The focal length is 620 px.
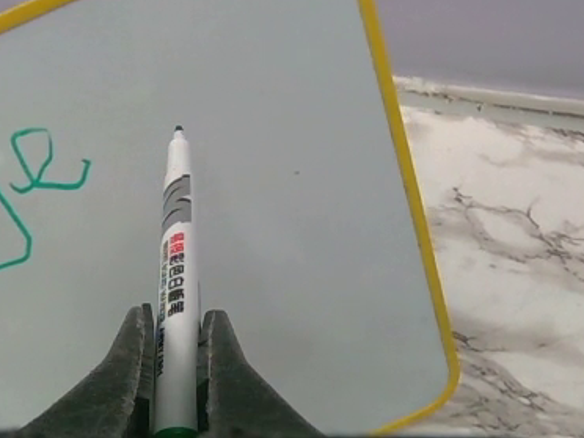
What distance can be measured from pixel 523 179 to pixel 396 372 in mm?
212

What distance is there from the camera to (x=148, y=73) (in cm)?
23.6

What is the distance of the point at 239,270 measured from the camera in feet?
0.933

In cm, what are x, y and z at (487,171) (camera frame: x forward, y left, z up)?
(48.9, -14.6, 3.5)

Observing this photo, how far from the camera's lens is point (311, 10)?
247 mm

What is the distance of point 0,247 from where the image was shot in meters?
0.244

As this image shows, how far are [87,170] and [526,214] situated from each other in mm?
331

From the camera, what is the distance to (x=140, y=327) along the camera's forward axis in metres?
0.126

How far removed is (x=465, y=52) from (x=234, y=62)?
34.8cm

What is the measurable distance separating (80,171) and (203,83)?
0.199 feet

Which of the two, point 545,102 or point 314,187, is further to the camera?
point 545,102

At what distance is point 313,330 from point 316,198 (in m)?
0.072

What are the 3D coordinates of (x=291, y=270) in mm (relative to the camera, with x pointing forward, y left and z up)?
(293, 1, -25)

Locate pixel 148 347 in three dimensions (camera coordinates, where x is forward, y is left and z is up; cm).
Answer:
(11.9, 2.9, -2.6)

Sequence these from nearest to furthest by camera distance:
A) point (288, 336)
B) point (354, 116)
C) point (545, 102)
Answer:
1. point (354, 116)
2. point (288, 336)
3. point (545, 102)

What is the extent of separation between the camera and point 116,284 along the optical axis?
0.877ft

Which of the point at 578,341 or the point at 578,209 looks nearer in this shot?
the point at 578,341

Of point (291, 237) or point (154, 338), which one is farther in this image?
point (291, 237)

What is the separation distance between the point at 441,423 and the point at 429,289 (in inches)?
4.06

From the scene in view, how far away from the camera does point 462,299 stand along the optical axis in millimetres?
426

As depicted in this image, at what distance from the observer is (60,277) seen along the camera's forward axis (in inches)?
10.13

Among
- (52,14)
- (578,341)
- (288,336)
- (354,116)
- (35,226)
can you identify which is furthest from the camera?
(578,341)

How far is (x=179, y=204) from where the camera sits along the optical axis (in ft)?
0.563
